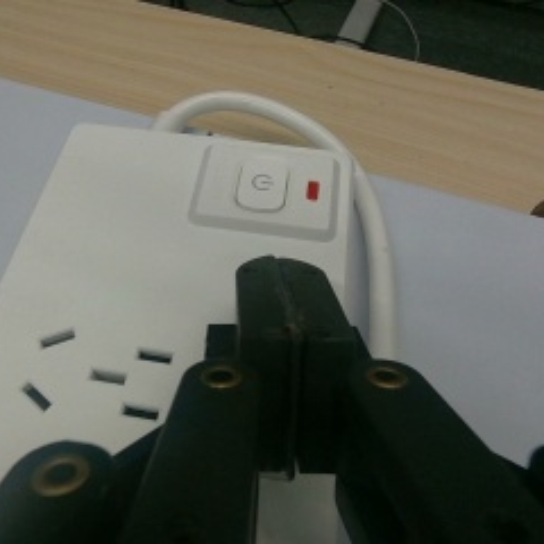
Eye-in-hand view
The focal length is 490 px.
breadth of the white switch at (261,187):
13 mm
